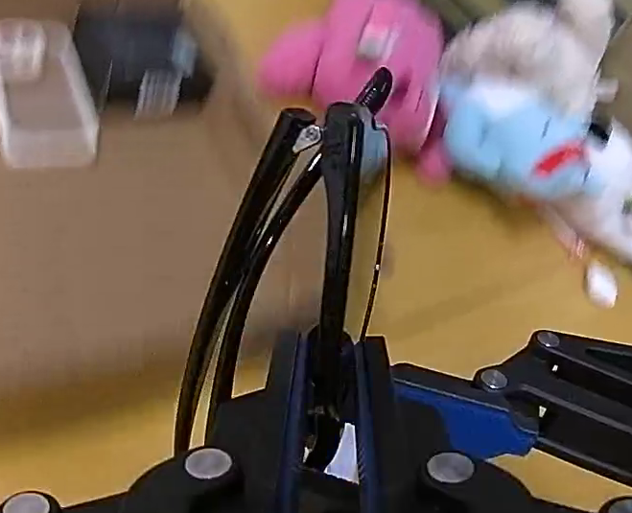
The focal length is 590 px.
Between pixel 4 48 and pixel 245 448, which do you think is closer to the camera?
pixel 245 448

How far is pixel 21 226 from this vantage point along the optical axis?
0.348 metres

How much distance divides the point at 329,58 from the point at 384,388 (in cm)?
53.4

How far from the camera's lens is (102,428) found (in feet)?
0.986

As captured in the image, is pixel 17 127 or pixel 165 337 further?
pixel 17 127

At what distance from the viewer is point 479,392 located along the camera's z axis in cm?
15.1

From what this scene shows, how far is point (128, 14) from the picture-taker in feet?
1.554

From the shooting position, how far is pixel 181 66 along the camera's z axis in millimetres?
457

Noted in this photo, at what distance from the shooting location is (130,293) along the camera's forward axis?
359 mm

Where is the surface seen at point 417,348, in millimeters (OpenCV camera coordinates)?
(79, 73, 455)

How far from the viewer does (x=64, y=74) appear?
1.476ft

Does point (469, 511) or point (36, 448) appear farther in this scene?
point (36, 448)

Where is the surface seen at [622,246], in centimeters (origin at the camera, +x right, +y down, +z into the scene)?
(37.6, -0.4, 65.8)

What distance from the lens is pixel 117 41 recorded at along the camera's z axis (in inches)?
17.41

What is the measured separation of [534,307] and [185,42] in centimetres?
41.5

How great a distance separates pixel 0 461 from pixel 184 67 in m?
0.334

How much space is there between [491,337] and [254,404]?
434 mm
